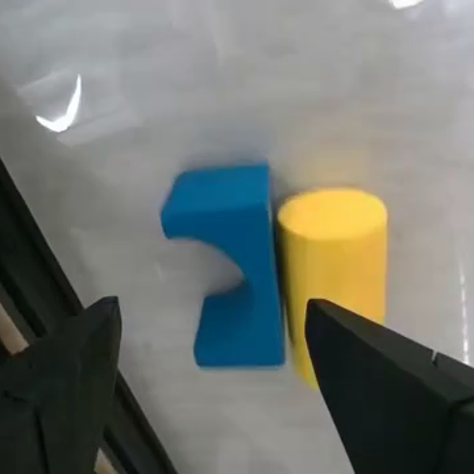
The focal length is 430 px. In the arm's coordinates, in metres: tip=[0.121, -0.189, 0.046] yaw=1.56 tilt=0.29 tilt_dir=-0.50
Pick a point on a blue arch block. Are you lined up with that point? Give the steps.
Blue arch block: at (217, 212)
Spot straight below the gripper: (222, 247)
Error right in the picture ≈ -0.002 m
Error up in the picture ≈ 0.012 m
Picture right, in the arm's axes = (cos(yaw), sin(yaw)) = (cos(1.56), sin(1.56)) = (0.011, 1.000)
Picture up, in the arm's axes = (-sin(yaw), cos(yaw)) = (-1.000, 0.011)
Move = error right × picture right + error up × picture up = -0.002 × (0.011, 1.000) + 0.012 × (-1.000, 0.011) = (-0.012, -0.002) m
Goal = tip + move = (0.121, -0.189) + (-0.012, -0.002) = (0.109, -0.191) m
Distance to move = √((-0.012)² + (-0.002)²) = 0.012 m
Lined up (within 0.02 m)? 0.012 < 0.02, so yes
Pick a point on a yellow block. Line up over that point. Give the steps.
Yellow block: at (332, 219)
Spot straight below the gripper: (222, 247)
Error right in the picture ≈ 0.034 m
Error up in the picture ≈ 0.006 m
Picture right, in the arm's axes = (cos(yaw), sin(yaw)) = (cos(1.56), sin(1.56)) = (0.011, 1.000)
Picture up, in the arm's axes = (-sin(yaw), cos(yaw)) = (-1.000, 0.011)
Move = error right × picture right + error up × picture up = 0.034 × (0.011, 1.000) + 0.006 × (-1.000, 0.011) = (-0.006, 0.034) m
Goal = tip + move = (0.121, -0.189) + (-0.006, 0.034) = (0.115, -0.155) m
Distance to move = √((-0.006)² + 0.034²) = 0.035 m
Lined up to begin with (within 0.02 m)? 0.035 ≥ 0.02, so no
